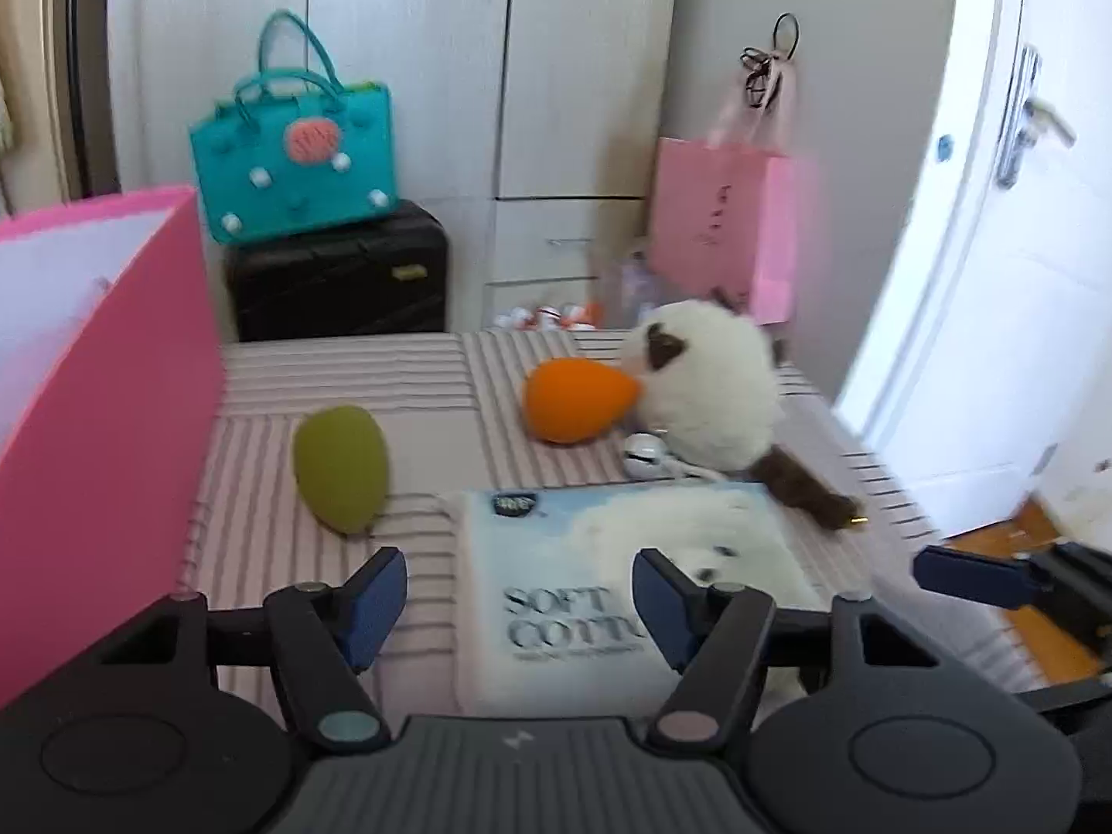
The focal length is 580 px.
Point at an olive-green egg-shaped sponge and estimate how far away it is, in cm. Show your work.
Location: (340, 467)
Endpoints: (333, 407), (351, 536)
Size in the image = sqrt((351 - 333)^2 + (536 - 407)^2) = 130 px
True size: about 4.9 cm
Distance = focal length * true size / size in the image = 580 * 4.9 / 130 = 21.9 cm
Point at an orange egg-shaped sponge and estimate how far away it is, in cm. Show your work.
Location: (574, 407)
Endpoints: (520, 401), (636, 401)
Size in the image = 636 - 520 = 116 px
True size: about 5.2 cm
Distance = focal length * true size / size in the image = 580 * 5.2 / 116 = 26.0 cm
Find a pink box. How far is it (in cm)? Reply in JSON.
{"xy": [86, 413], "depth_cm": 12.1}
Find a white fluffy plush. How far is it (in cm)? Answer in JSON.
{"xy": [713, 387], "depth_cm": 23.4}
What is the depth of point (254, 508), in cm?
21.7
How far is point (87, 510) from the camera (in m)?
0.118
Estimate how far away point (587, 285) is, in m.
1.215
